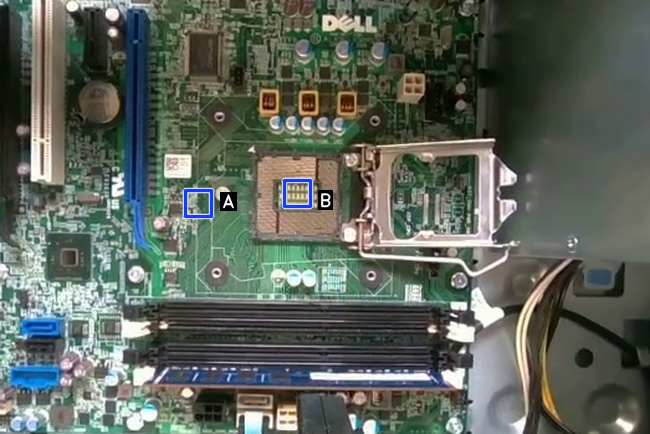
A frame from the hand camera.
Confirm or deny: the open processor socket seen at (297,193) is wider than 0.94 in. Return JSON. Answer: {"estimate": true}
